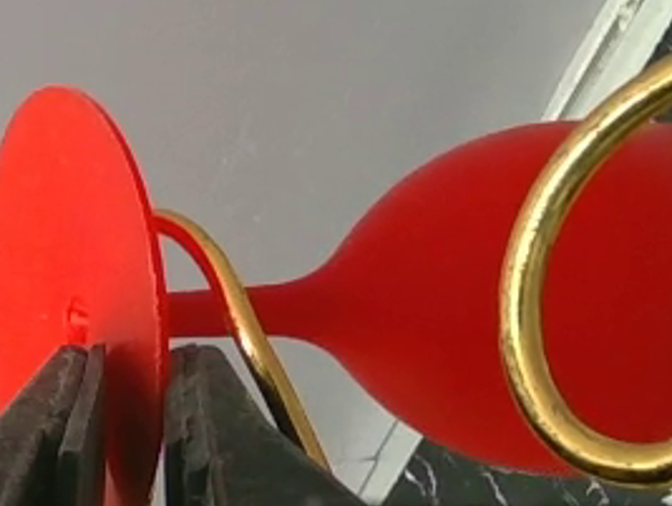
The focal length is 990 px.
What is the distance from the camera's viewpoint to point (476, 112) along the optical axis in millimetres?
479

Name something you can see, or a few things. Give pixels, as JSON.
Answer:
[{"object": "red wine glass", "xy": [640, 283]}]

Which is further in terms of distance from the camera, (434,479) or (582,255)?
(434,479)

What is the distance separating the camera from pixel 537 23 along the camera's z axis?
46.8 cm

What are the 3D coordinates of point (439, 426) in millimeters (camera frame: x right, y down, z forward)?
(17, 30, 177)

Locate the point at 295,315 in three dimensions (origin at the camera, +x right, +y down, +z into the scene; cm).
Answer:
(-0.7, 1.1, 17.3)

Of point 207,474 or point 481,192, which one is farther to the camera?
point 481,192

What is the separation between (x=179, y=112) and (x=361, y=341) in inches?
9.27

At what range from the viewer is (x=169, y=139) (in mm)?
392

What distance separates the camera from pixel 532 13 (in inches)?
18.24

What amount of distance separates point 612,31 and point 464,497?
0.240 m

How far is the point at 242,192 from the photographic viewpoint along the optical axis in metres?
0.429

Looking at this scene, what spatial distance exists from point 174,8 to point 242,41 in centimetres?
3.5

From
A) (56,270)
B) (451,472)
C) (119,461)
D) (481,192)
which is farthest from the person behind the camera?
(451,472)

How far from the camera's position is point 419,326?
0.556 feet

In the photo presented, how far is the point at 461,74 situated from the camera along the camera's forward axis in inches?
18.17

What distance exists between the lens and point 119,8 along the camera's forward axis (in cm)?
34.8

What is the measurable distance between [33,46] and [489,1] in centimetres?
20.6
